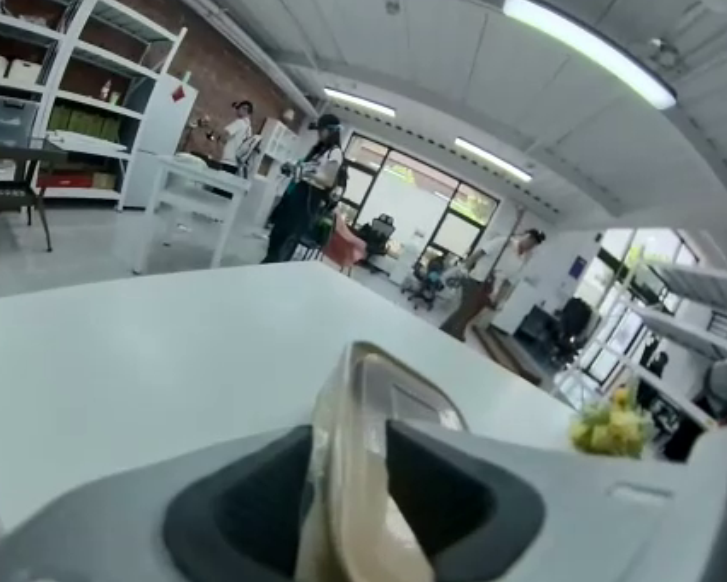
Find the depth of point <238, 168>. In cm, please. 292.9 cm
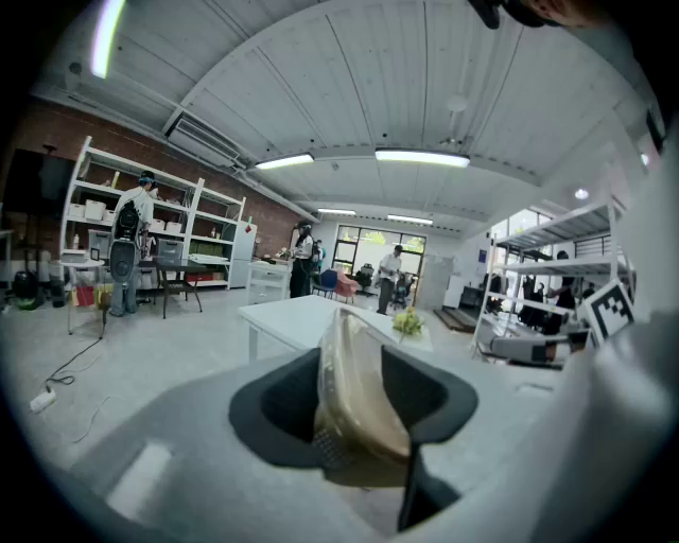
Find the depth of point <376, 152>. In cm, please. 170.2 cm
